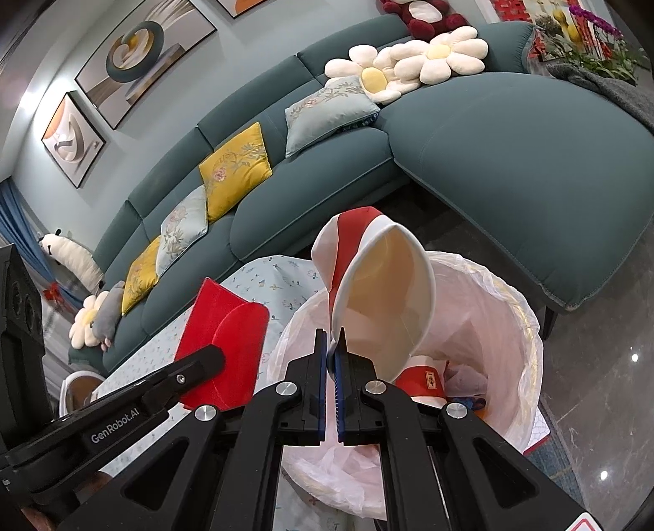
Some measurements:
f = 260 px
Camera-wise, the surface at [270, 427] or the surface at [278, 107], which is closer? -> surface at [270, 427]
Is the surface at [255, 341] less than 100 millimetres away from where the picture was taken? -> no
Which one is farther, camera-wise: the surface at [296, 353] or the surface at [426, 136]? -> surface at [426, 136]
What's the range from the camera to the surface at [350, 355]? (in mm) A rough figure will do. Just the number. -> 99
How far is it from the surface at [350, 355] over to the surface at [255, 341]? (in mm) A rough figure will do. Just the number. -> 105
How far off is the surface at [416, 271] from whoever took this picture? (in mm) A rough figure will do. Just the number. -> 116
